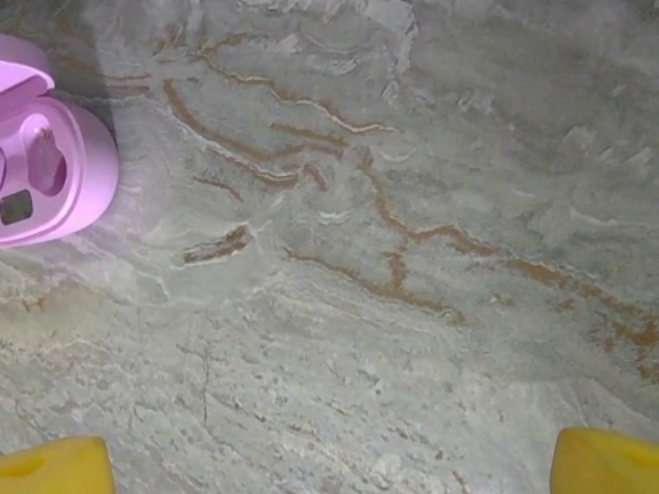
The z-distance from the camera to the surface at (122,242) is 0.186 m.
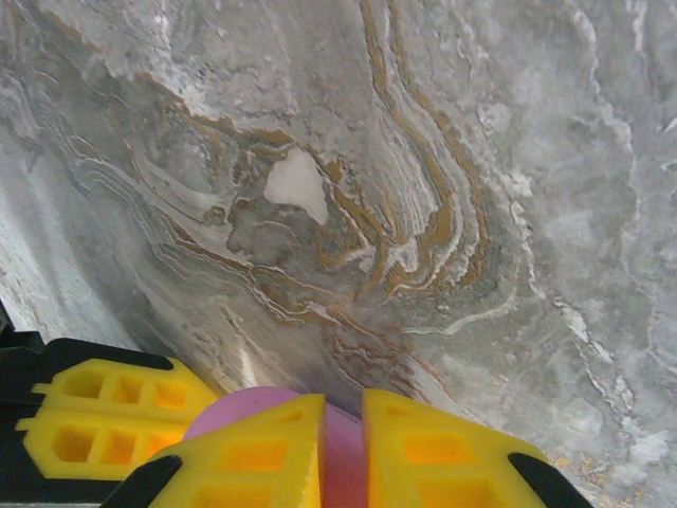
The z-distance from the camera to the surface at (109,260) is 0.165 m.
